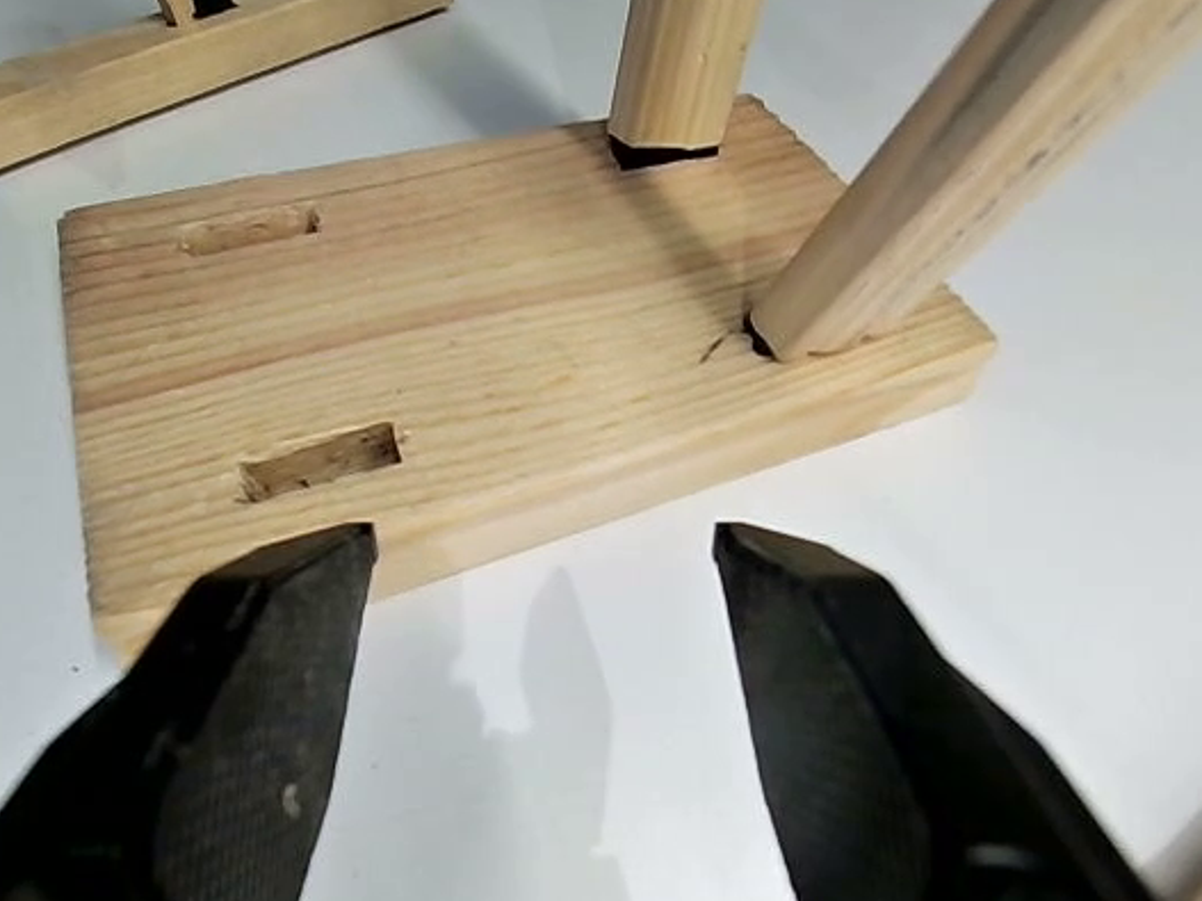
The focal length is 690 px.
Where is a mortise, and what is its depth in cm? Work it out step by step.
Position in the image: (366, 448)
Endpoints: (242, 482), (396, 441)
Span in pixels = sqrt((396 - 242)**2 + (482 - 441)**2) = 159 px
Actual span ~ 3.6 cm
Distance from the camera = focal length * actual span / span in pixels = 690 * 3.6 / 159 = 15.6 cm
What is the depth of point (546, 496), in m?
0.163
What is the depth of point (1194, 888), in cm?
14.3
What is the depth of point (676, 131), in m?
0.218
